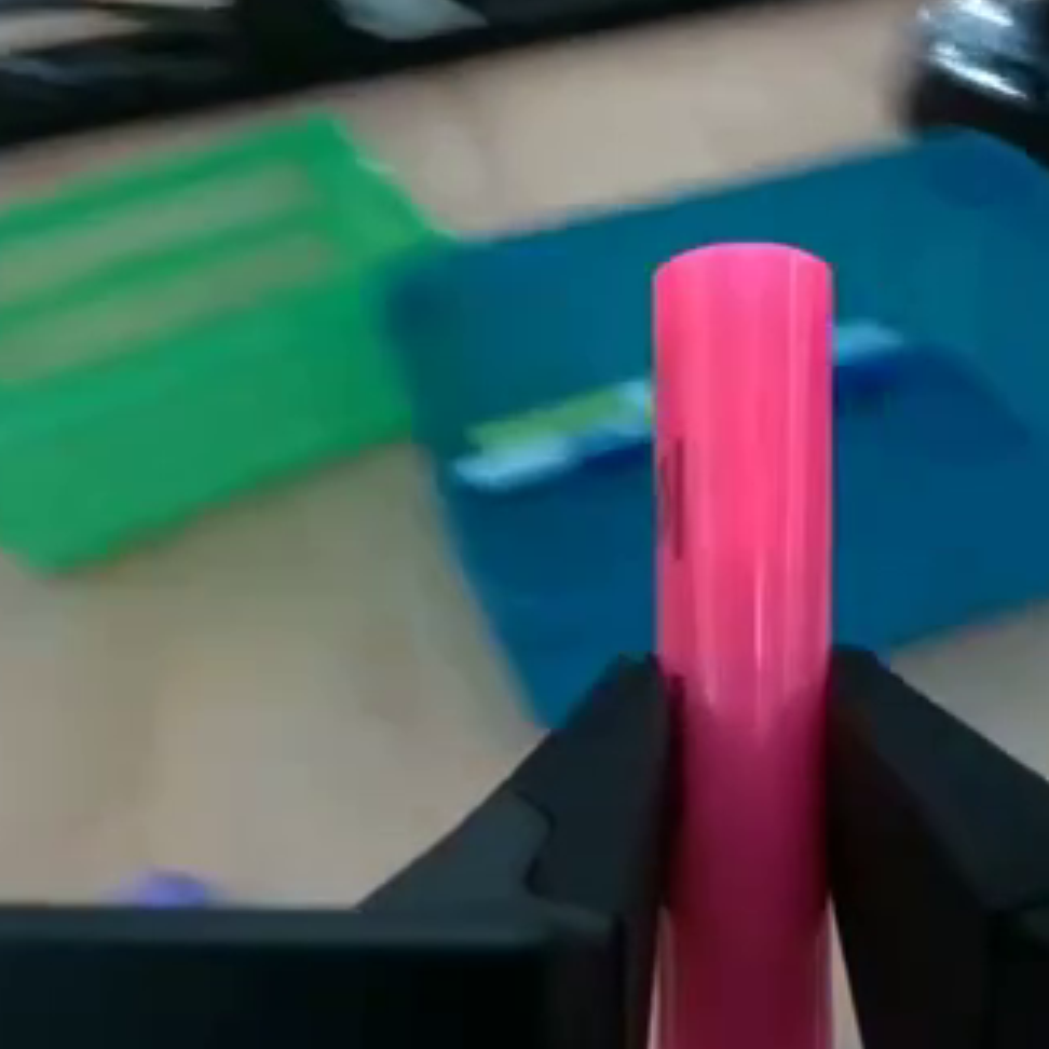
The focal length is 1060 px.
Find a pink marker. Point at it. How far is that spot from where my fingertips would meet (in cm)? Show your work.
Where the fingertips would meet: pixel (723, 690), depth ≈ 10.9 cm
Pink marker: pixel (743, 296), depth ≈ 9.8 cm
Forward = object depth - fingertip depth = 9.8 - 10.9 = -1.1 cm
Right of the fingertips ≈ 0.1 cm
Down from the fingertips ≈ -3.8 cm
Straight-line distance = √(forward² + right² + down²) = √((-1.1)² + 0.1² + (-3.8)²) = 4.0 cm
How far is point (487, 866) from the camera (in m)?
0.064
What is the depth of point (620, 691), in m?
0.094
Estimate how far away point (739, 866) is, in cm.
9.4
